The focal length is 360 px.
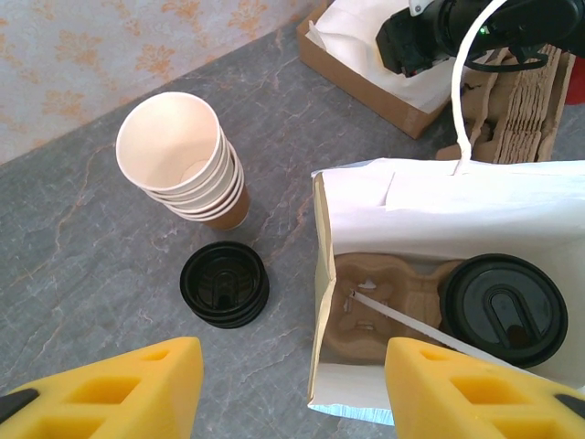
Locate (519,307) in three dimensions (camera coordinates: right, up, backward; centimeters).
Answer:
(17.8, -6.7, -27.4)

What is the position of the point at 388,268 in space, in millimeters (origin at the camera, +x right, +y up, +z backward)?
(108, -51, -383)

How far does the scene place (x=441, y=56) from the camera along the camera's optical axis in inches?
14.31

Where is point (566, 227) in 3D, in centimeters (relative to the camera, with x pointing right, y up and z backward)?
(20.1, -0.5, -25.8)

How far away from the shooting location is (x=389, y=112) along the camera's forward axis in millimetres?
455

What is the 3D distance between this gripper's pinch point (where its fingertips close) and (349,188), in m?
0.124

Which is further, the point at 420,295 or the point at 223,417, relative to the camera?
the point at 223,417

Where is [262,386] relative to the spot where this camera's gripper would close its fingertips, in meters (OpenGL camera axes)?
(-0.029, -0.151, -0.307)

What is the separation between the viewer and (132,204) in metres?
0.480

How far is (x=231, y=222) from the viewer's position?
1.393 feet

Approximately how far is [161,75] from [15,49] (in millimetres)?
172

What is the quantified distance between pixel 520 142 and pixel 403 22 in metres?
0.168

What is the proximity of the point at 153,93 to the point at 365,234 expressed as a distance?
0.406 metres

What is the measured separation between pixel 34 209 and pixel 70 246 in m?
0.084

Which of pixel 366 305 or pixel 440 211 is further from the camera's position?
pixel 366 305

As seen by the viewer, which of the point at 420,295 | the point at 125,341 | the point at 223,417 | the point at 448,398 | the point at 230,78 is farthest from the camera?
the point at 230,78

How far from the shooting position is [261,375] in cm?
40.4

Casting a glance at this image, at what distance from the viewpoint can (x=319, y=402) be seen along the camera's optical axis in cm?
15.0

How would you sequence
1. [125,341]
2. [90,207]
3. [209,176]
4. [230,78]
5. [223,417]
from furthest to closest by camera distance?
1. [230,78]
2. [90,207]
3. [125,341]
4. [223,417]
5. [209,176]

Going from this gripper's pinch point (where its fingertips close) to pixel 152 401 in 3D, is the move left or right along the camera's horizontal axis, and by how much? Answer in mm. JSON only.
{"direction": "left", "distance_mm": 25}

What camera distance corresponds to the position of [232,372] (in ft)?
1.340

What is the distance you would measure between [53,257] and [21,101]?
207 millimetres

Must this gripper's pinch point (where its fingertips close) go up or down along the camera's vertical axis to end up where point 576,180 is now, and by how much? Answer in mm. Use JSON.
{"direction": "up", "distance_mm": 55}

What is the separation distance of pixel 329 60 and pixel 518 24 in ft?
0.803

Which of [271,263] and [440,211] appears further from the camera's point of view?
[271,263]

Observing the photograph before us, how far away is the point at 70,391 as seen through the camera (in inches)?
2.53

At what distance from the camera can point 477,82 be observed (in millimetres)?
404
